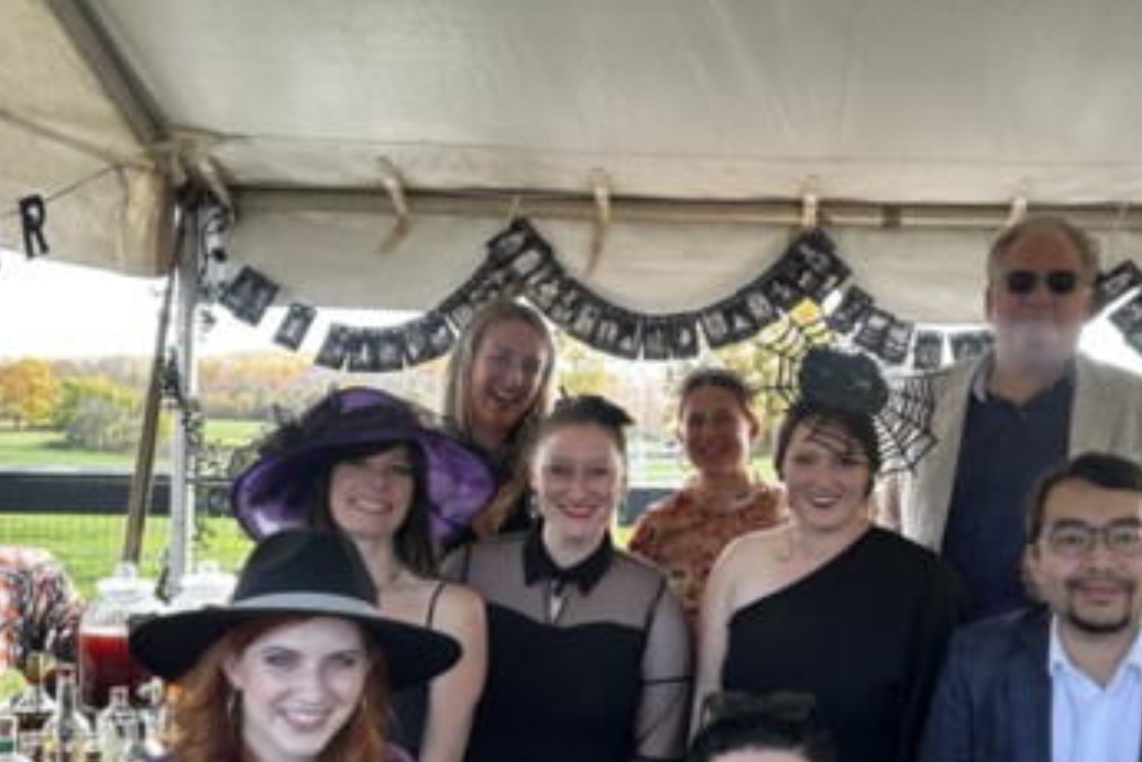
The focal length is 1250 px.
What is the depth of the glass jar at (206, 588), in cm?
356.6
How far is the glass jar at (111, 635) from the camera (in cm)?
276.0
